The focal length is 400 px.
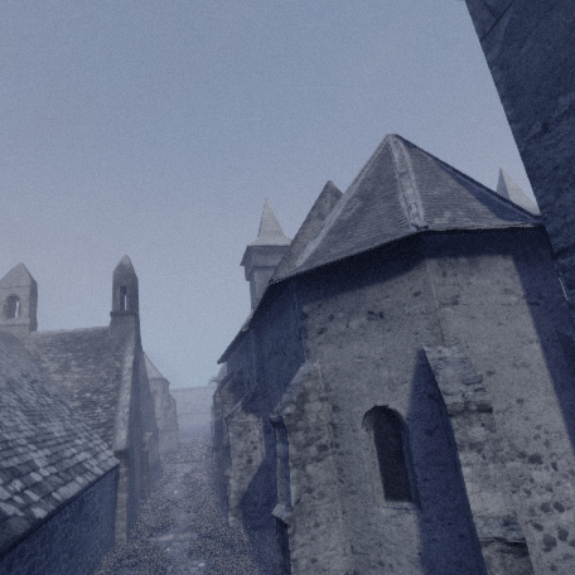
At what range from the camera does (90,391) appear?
1738 cm

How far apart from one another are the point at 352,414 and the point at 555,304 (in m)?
4.81

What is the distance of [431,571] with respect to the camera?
7.78 m

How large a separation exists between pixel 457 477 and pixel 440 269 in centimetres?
385

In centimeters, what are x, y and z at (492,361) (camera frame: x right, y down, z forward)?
(392, 140, 820)

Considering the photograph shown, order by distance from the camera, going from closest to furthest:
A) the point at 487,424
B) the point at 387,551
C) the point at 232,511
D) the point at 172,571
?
the point at 487,424 < the point at 387,551 < the point at 172,571 < the point at 232,511

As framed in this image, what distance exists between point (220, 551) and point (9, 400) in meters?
7.70

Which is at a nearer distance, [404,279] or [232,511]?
[404,279]

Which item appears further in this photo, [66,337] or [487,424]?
[66,337]

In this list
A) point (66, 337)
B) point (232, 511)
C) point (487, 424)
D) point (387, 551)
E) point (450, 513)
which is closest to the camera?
point (487, 424)

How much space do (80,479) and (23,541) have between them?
3337 mm

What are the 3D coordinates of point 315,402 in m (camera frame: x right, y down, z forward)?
(0.60, 2.58, 9.30)

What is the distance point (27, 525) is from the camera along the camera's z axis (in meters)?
6.40

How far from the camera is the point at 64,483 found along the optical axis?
8.99 metres

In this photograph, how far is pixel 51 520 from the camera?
26.1 ft

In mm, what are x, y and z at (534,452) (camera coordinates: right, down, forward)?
(4452, 2978, 7864)

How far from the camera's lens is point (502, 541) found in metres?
6.24

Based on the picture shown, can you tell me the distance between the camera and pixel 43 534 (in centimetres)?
749

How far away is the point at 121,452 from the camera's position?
14260mm

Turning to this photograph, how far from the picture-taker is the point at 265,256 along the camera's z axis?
30.3 meters

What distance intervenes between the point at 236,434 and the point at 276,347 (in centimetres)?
408

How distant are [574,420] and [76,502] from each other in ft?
35.9

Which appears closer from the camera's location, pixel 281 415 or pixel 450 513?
pixel 450 513
